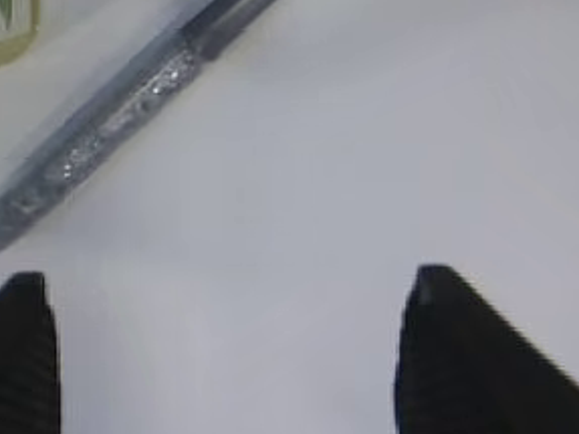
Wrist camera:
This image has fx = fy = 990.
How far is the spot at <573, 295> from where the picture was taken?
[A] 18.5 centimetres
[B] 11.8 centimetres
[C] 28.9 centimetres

C

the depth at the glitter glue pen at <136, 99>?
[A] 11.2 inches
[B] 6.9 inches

A

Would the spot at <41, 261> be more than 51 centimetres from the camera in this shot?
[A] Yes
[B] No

B

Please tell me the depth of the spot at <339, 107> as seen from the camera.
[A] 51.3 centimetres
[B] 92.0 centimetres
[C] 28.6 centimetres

C

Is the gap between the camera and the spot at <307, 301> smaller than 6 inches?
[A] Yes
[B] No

B

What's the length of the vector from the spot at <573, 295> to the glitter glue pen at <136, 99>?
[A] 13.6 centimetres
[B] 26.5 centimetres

A

